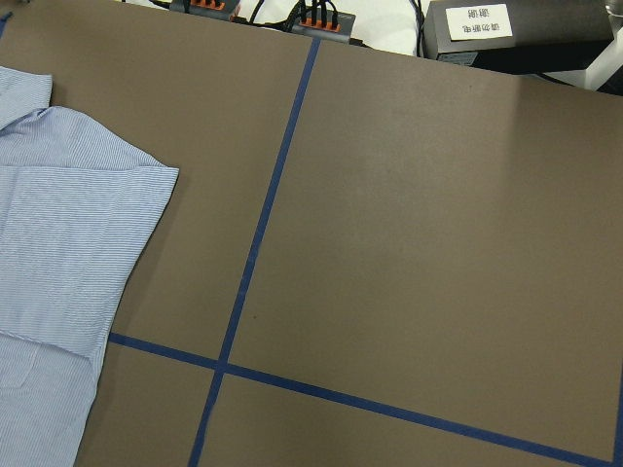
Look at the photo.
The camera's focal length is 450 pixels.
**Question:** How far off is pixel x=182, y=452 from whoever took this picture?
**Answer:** 0.448m.

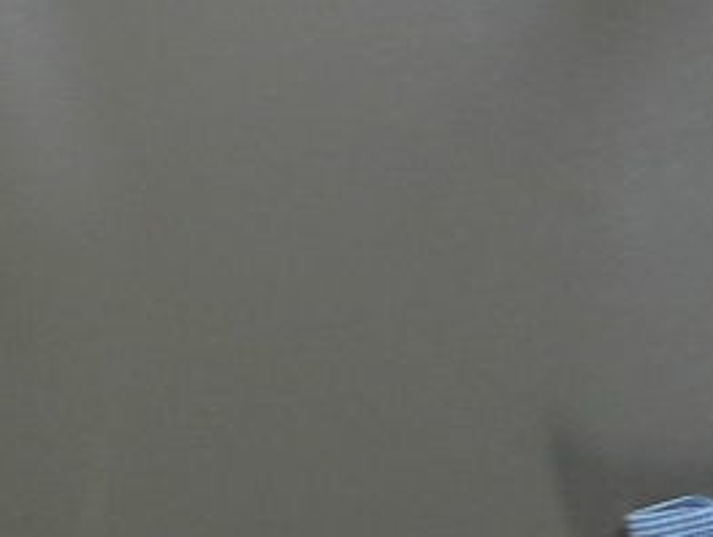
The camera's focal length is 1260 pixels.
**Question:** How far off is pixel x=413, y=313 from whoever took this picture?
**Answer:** 0.449m.

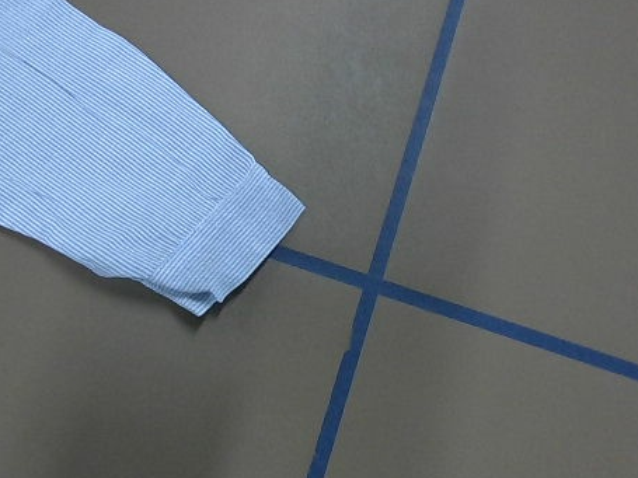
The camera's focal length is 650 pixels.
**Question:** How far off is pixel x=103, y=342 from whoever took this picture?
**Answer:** 0.381m.

